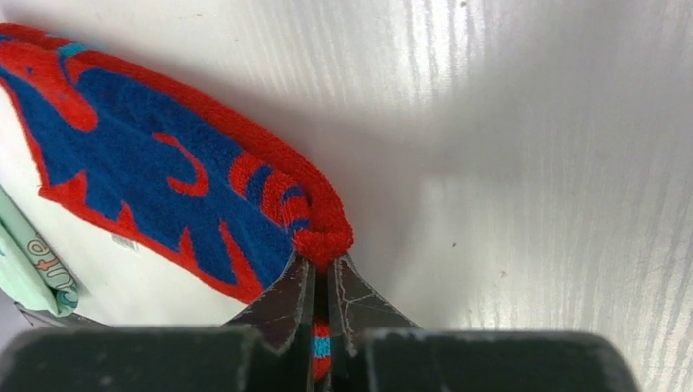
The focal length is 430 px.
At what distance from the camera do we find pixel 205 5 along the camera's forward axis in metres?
0.161

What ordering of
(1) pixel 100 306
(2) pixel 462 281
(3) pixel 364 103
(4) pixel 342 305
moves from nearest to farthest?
(4) pixel 342 305 < (3) pixel 364 103 < (2) pixel 462 281 < (1) pixel 100 306

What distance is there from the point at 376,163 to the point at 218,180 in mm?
72

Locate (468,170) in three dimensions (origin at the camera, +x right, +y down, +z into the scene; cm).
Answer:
(4.1, -0.9, 14.7)

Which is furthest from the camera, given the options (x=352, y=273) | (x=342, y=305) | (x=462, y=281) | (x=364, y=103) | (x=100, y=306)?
(x=100, y=306)

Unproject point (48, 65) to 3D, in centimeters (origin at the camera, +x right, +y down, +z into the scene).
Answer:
(-13.9, -6.1, 19.3)

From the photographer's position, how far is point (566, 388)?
3.2 cm

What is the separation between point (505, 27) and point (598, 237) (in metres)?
0.072

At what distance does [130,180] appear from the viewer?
229 mm

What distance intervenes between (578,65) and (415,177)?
0.062 meters

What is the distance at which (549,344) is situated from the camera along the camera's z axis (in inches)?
1.35

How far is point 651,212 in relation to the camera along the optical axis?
12.7 centimetres

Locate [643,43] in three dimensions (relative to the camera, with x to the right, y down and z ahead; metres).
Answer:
(0.072, -0.037, 0.107)

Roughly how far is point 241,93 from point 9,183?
0.315m

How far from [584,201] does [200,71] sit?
15.3 cm

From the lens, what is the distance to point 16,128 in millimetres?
294

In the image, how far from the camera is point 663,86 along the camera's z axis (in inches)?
4.32

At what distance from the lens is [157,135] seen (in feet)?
0.631

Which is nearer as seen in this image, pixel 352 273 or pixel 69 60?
pixel 352 273

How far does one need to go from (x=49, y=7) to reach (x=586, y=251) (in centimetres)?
25.9

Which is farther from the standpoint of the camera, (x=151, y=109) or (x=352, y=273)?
(x=151, y=109)

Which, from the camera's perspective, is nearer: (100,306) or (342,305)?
(342,305)

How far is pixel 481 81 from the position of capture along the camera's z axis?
0.425 ft
